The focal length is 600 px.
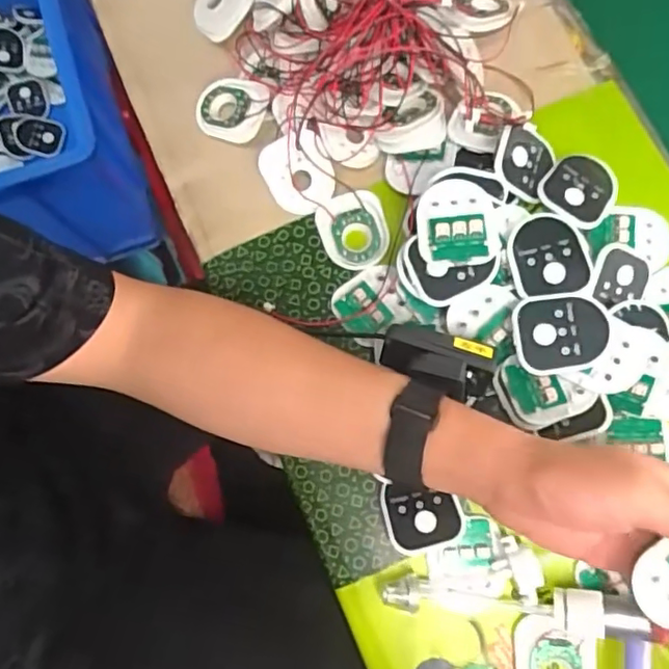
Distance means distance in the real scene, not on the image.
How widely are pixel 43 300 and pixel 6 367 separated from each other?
0.146 feet

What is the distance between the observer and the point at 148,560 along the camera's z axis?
533 millimetres

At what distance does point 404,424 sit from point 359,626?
147mm

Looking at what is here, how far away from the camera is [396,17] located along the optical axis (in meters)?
0.391

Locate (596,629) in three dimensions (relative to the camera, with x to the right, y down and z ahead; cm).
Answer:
(15.4, 17.3, 35.3)

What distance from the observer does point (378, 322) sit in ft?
1.384

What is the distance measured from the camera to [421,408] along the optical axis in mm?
342

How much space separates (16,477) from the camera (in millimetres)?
451

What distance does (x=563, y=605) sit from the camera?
362mm

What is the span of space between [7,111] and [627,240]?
2.631 feet

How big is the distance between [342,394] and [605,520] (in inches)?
6.03

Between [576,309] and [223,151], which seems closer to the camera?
[576,309]

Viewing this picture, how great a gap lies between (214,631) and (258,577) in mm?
61

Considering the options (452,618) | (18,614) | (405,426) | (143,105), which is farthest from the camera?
(143,105)

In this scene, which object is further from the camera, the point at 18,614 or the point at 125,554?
the point at 125,554

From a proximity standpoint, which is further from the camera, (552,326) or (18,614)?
(18,614)

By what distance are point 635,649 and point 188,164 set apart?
441 mm

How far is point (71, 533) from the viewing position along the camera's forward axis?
48.2 cm

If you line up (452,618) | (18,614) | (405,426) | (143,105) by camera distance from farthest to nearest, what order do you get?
(143,105) → (18,614) → (452,618) → (405,426)

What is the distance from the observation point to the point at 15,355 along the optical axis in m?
0.336

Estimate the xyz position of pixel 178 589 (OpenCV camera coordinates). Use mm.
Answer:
(-143, 232, 548)

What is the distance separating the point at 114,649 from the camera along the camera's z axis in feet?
1.623

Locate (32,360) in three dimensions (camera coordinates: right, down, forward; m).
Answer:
(-0.173, 0.015, 0.344)
